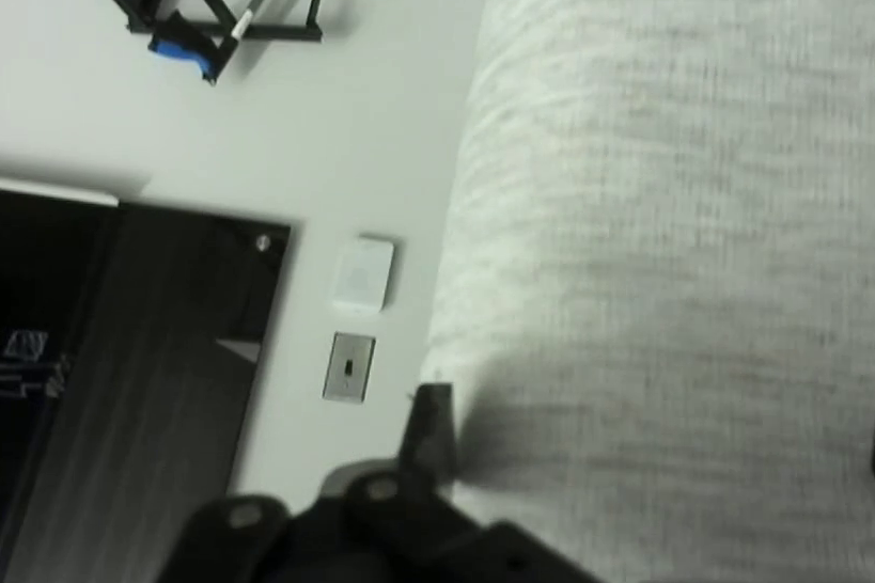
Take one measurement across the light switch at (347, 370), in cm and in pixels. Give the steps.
Actual size ≈ 11.5 cm
Opposite edges: (342, 401), (355, 335)
Apparent size = √((355 − 342)² + (401 − 335)²) = 67 px
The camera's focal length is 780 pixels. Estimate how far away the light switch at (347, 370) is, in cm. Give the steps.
Depth = focal length × actual size ÷ apparent size = 780 × 11.5 ÷ 67 = 133.9 cm
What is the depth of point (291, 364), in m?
1.339
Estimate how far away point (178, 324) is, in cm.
134.9
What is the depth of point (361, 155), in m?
1.443
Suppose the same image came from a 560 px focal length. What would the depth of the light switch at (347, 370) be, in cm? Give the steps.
Depth = focal length × actual size ÷ apparent size = 560 × 11.5 ÷ 67 = 96.1 cm
